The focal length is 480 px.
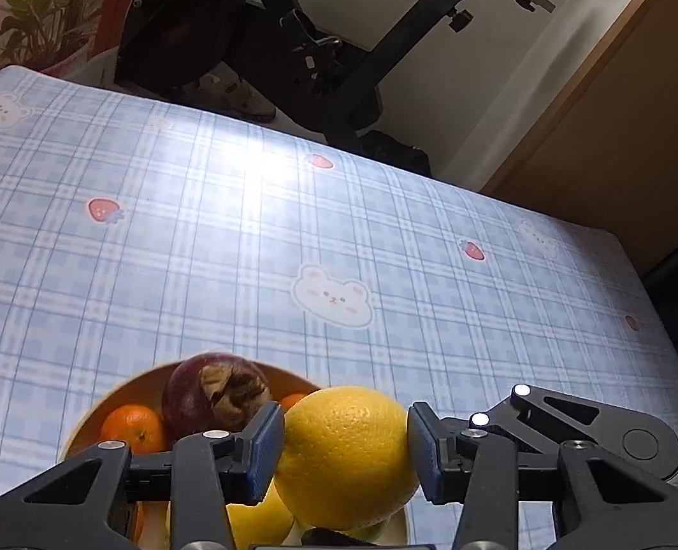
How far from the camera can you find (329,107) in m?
1.058

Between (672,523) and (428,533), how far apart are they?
0.839 ft

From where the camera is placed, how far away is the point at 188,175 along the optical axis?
38.7 cm

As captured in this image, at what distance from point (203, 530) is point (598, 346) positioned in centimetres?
52.0

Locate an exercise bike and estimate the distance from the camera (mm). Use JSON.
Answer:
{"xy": [290, 28], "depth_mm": 772}

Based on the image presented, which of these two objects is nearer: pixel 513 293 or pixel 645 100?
pixel 513 293

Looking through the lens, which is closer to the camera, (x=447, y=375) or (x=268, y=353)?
(x=268, y=353)

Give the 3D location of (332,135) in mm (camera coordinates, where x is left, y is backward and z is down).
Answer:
(16, -1113, -336)

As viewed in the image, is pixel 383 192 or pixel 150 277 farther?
pixel 383 192

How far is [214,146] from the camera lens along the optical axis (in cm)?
42.4

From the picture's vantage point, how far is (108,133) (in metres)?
0.378

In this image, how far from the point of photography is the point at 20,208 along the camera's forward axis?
296 millimetres

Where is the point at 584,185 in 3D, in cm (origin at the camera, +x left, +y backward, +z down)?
(-38.1, -66.1, -14.4)

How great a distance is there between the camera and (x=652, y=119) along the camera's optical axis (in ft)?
1.813

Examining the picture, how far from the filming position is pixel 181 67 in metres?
1.081

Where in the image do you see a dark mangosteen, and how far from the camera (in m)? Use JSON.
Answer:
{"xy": [216, 391], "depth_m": 0.215}

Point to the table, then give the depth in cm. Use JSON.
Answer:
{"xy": [162, 226], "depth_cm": 34.3}

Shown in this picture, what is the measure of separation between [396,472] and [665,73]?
0.666m

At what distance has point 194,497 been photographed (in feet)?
0.238

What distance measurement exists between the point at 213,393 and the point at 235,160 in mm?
265
